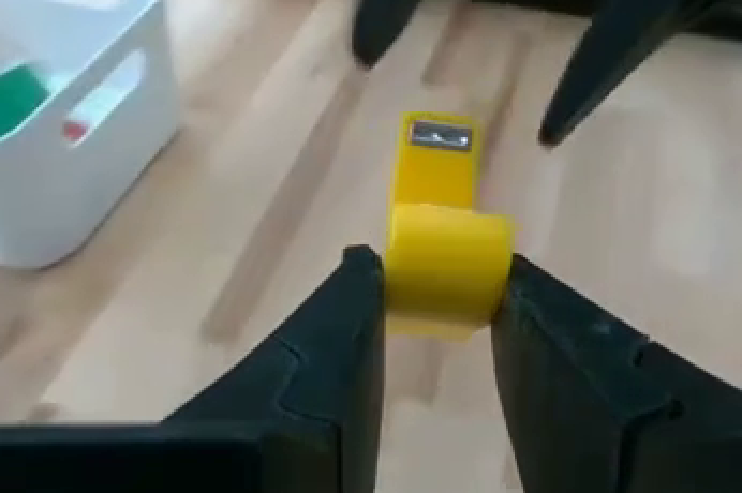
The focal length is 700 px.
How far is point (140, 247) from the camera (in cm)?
32.4
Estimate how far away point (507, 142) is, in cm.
36.9
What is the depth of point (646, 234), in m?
0.328
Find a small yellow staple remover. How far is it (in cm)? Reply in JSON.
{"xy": [444, 249], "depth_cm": 9.8}
